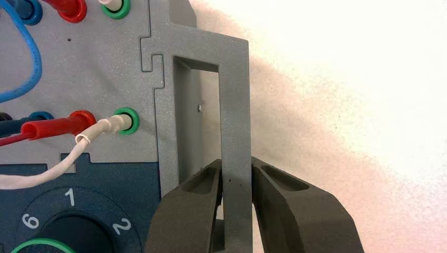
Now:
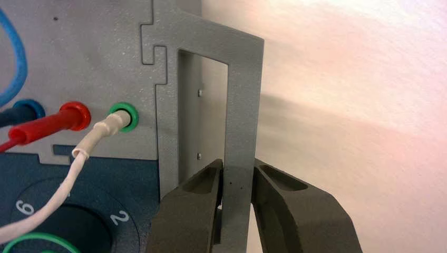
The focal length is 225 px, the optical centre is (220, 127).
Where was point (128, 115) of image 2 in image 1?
moved
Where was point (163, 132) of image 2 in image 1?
moved
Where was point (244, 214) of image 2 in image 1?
moved
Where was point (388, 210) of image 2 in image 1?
out of view
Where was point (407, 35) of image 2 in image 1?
out of view
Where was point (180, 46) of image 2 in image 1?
moved
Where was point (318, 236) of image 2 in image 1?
on the gripper
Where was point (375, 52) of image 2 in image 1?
out of view
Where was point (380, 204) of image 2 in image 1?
out of view
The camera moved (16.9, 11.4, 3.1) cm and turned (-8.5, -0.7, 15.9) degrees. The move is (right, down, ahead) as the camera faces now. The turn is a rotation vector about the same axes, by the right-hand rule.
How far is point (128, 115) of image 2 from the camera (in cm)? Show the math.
Match in image 1: it moved, so can't triangulate
Depth by eye: about 11.4 cm
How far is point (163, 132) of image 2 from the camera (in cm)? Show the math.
Match in image 1: it moved, so can't triangulate
Depth by eye: about 11.6 cm
